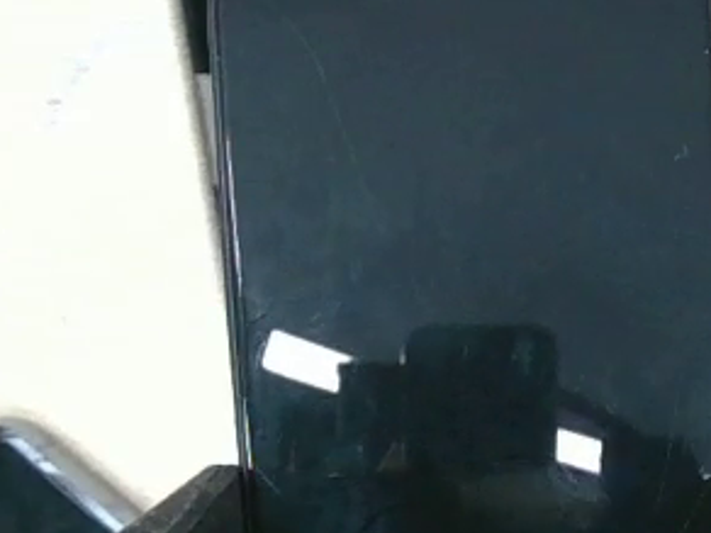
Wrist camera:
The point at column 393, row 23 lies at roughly 0.145m from the camera.
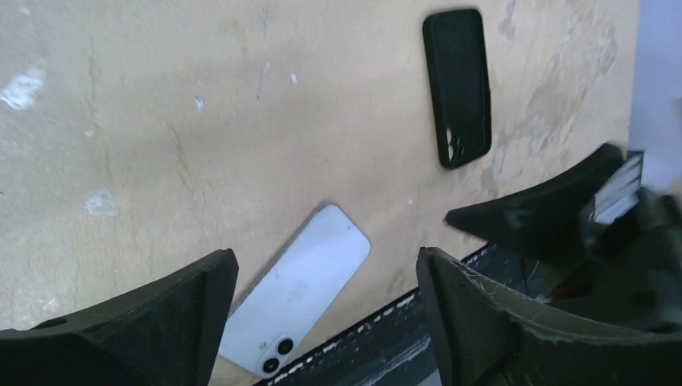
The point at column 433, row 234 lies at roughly 0.374m from the camera.
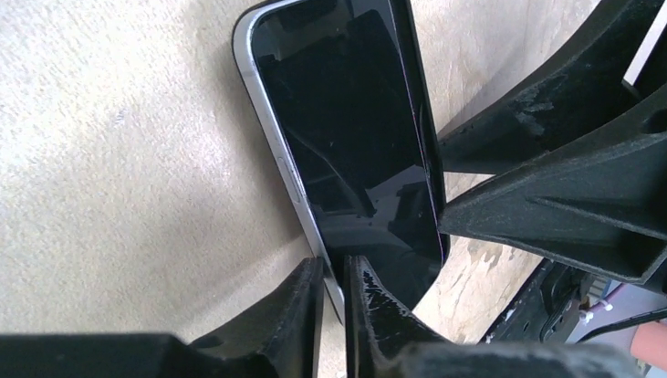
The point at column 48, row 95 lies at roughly 0.107m from the camera.
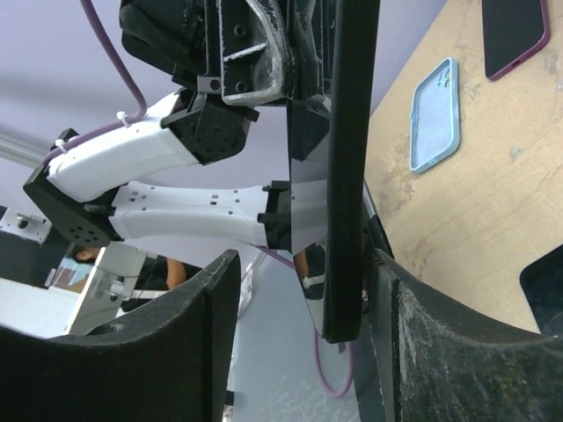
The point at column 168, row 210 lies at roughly 0.476m from the camera.
